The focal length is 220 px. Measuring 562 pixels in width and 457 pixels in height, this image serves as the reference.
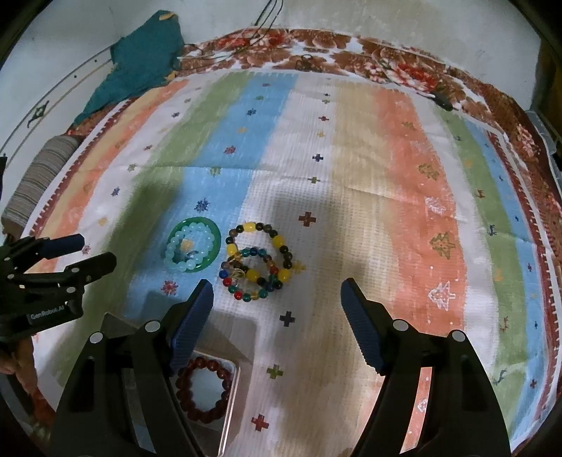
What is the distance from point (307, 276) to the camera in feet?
0.73

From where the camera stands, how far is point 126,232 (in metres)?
0.26

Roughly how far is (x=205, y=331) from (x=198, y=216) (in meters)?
0.14

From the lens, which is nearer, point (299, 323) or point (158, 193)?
point (299, 323)

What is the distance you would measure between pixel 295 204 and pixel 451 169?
30.6cm

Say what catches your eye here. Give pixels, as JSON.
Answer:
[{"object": "grey striped roll", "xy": [38, 175]}, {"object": "metal tray", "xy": [231, 397]}, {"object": "dark red bead bracelet", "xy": [203, 386]}, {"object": "yellow-and-dark bead bracelet", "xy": [260, 246]}, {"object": "teal cloth", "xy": [140, 59]}, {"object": "multicoloured bead bracelet", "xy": [245, 281]}]

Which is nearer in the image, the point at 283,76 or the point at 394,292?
the point at 394,292

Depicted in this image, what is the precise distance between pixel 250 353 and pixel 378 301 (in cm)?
14.3

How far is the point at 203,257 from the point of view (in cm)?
24.1

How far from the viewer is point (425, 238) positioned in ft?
0.77

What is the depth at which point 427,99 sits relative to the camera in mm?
420

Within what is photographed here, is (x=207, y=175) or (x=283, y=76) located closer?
(x=207, y=175)

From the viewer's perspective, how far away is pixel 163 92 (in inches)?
19.20

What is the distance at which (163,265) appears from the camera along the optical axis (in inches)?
9.33

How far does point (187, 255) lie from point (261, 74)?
51.4 centimetres

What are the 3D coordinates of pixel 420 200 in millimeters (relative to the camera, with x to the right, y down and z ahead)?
(202, -43, 262)

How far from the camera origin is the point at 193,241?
0.25 m

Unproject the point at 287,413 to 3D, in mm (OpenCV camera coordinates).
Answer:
(6, 174, 150)
